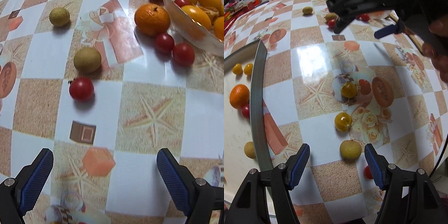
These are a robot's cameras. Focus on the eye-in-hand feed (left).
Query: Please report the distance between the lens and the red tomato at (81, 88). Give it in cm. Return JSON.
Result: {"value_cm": 13.5}
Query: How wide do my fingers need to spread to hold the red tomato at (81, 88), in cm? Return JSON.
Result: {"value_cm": 2.4}
